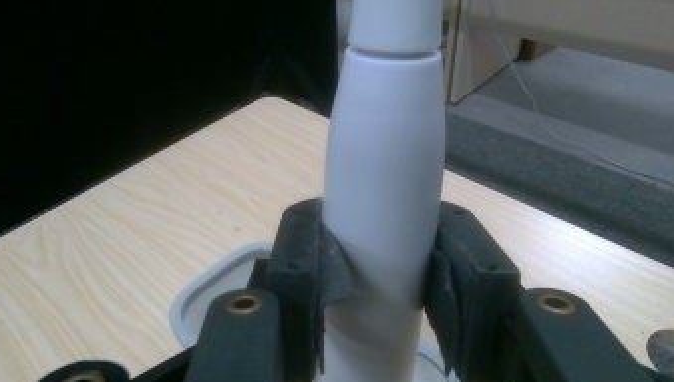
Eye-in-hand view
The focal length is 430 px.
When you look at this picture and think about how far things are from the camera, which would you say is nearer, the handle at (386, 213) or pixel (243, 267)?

the handle at (386, 213)

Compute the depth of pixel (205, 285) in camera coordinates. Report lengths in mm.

approximately 240 millimetres

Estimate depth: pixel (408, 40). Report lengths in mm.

approximately 75 millimetres

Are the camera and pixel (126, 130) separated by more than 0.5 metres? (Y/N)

Y

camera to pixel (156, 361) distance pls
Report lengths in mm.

approximately 325 millimetres

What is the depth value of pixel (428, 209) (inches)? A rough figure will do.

approximately 3 inches

